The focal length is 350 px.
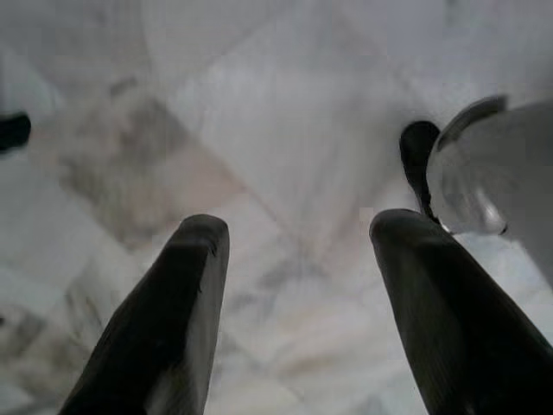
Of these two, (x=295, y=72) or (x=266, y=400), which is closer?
(x=295, y=72)

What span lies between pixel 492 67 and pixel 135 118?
615 millimetres

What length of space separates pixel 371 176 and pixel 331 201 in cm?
8.2

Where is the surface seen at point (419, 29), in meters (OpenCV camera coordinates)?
(0.213, -0.271, 0.536)

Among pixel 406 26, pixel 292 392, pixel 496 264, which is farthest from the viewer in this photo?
pixel 292 392

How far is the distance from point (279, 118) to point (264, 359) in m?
0.52

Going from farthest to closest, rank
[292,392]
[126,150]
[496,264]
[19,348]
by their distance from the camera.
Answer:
[19,348] > [292,392] > [126,150] > [496,264]

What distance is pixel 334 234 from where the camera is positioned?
65.8 cm

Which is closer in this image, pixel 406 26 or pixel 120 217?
pixel 406 26

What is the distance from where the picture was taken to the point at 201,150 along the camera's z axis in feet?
2.16

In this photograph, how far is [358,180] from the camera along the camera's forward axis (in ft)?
2.03

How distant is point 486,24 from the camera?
1.701 ft

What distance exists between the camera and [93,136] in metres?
0.71

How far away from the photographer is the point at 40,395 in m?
1.00

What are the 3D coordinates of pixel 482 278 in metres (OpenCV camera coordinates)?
(0.043, 0.015, 0.074)

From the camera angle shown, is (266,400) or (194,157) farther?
(266,400)

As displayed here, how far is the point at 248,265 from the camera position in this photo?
71.3cm

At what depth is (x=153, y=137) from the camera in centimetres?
67.2

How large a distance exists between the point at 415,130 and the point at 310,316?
0.41m

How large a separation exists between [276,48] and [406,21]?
0.672ft

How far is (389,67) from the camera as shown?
0.56m

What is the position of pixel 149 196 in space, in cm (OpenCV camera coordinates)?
(-26.3, -2.2, 71.4)

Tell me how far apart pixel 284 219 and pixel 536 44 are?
18.63 inches
